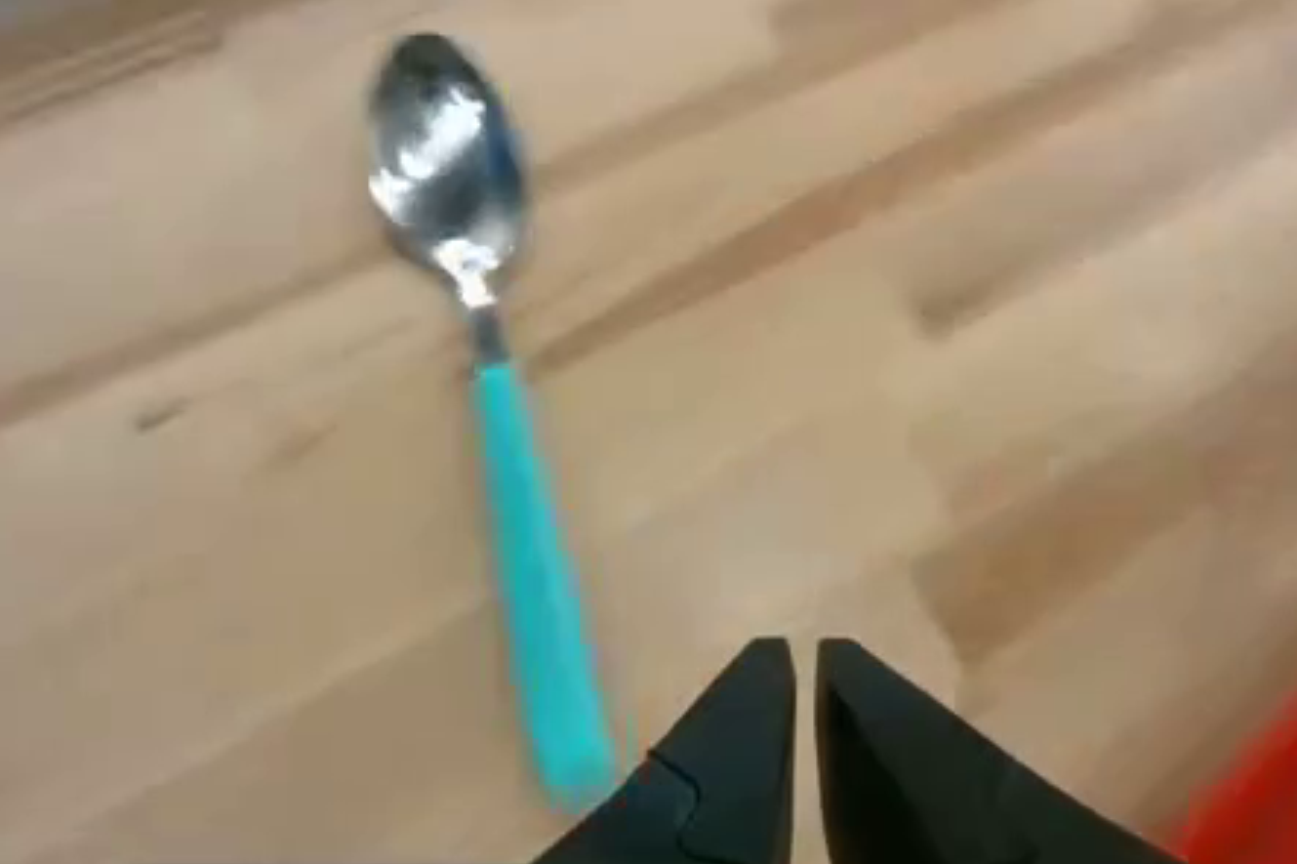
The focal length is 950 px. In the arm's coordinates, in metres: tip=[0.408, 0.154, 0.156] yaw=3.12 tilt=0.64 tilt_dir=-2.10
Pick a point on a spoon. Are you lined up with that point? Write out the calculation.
Spoon: pixel (443, 165)
Spot straight below the gripper: (583, 704)
Error right in the image ≈ -0.042 m
Error up in the image ≈ 0.132 m
Image right, in the arm's axes = (cos(yaw), sin(yaw)) = (cos(3.12), sin(3.12)) = (-1.000, 0.022)
Image up, in the arm's axes = (-sin(yaw), cos(yaw)) = (-0.022, -1.000)
Move = error right × image right + error up × image up = -0.042 × (-1.000, 0.022) + 0.132 × (-0.022, -1.000) = (0.039, -0.133) m
New position = tip + move = (0.408, 0.154) + (0.039, -0.133) = (0.447, 0.021) m
Length of the move = √(0.039² + (-0.133)²) = 0.139 m
Lined up (within 0.02 m)? 0.139 ≥ 0.02, so no
